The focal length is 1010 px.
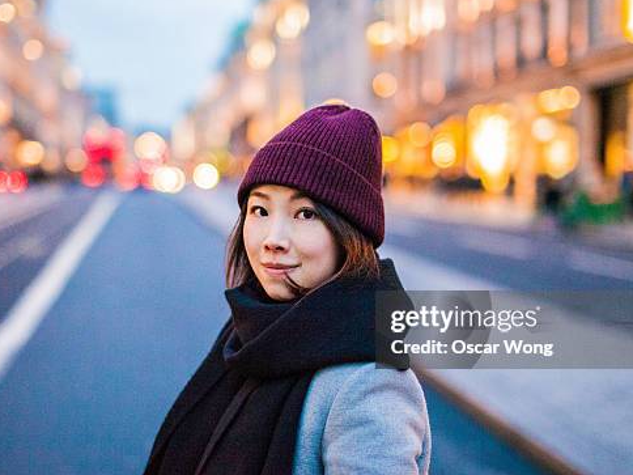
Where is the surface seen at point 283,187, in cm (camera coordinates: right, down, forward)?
(-6, -9, 185)

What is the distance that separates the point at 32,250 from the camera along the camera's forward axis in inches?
619

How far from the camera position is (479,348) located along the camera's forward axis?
2.40m

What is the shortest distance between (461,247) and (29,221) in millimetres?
11293

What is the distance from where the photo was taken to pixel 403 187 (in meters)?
48.6

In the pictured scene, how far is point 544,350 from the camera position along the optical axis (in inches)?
99.5

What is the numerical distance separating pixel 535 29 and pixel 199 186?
1823 inches

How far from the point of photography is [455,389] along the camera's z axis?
20.1 ft

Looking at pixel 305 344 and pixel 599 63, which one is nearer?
pixel 305 344

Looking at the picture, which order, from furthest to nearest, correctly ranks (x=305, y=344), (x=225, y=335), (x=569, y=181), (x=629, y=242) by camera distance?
(x=569, y=181) → (x=629, y=242) → (x=225, y=335) → (x=305, y=344)

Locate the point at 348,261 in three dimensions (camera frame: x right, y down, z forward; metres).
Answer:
(0.06, 0.04, 1.84)

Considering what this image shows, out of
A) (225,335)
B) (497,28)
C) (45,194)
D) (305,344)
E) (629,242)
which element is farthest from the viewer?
(45,194)

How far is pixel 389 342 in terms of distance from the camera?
174 cm

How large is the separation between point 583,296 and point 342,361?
3.29 ft

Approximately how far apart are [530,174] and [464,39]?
9.26 metres

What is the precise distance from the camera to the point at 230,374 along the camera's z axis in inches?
78.3

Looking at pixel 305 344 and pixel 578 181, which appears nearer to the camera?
pixel 305 344

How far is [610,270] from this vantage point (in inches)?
535

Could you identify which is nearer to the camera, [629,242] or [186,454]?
[186,454]

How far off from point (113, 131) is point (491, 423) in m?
52.9

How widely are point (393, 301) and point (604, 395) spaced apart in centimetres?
393

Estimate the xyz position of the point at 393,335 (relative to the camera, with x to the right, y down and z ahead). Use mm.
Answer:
(136, 174, 1790)

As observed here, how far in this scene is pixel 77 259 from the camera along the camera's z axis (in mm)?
14868
